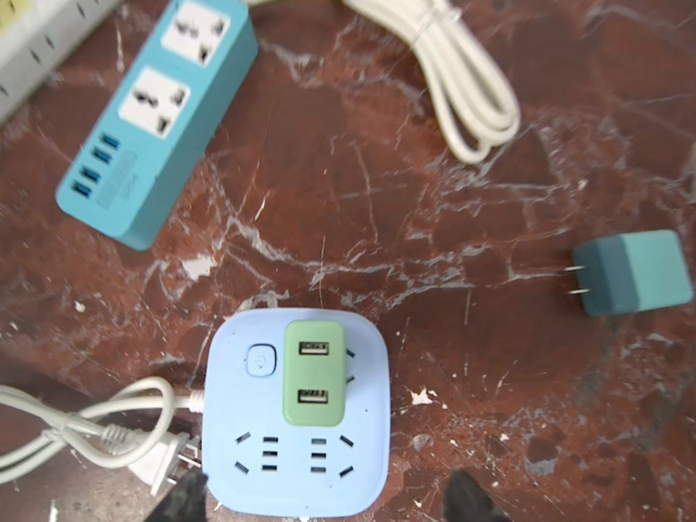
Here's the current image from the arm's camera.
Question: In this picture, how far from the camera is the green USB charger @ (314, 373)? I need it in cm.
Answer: approximately 15.4 cm

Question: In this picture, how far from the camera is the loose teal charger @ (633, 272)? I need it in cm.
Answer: approximately 22.1 cm

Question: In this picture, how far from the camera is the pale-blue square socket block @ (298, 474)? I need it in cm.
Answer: approximately 18.9 cm

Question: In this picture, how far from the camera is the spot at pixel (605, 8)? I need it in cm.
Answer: approximately 28.5 cm

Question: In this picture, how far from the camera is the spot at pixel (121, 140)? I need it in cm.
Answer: approximately 21.7 cm

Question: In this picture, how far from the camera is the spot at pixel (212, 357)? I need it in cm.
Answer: approximately 19.8 cm

